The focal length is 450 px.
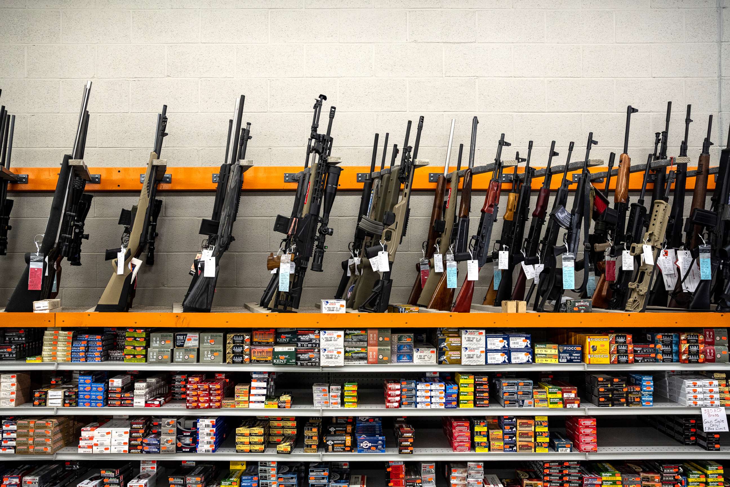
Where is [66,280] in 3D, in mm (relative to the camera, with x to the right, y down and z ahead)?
(-2579, 323, 3885)

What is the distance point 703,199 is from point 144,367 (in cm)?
428

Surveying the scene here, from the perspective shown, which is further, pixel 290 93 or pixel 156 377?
pixel 290 93

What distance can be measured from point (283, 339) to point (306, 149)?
175cm

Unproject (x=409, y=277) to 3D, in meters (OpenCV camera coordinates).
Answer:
(0.39, 0.30, 3.90)

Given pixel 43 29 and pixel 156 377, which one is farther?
pixel 43 29

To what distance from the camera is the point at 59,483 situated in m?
3.04

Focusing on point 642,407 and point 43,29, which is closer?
point 642,407

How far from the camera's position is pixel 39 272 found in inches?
122

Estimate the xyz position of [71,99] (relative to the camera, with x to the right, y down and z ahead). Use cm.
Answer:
(-260, -127, 398)

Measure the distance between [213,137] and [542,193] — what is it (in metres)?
2.80

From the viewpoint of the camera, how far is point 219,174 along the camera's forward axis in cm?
340

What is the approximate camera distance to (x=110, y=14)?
401cm

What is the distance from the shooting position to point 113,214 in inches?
154

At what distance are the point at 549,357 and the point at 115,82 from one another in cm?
419

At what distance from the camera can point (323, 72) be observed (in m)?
3.99

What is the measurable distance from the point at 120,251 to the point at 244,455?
164cm

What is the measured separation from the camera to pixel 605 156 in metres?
3.99

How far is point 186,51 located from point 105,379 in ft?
9.18

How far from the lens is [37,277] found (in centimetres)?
310

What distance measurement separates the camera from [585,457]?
115 inches
